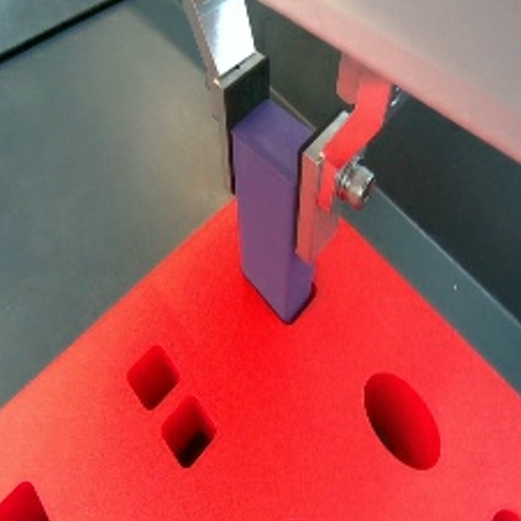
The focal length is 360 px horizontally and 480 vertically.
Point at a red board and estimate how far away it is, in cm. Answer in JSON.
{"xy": [192, 425], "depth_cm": 17.6}
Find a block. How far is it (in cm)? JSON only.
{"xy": [268, 141], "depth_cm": 13.1}
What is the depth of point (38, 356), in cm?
20.9
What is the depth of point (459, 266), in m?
0.255
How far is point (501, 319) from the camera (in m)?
0.241
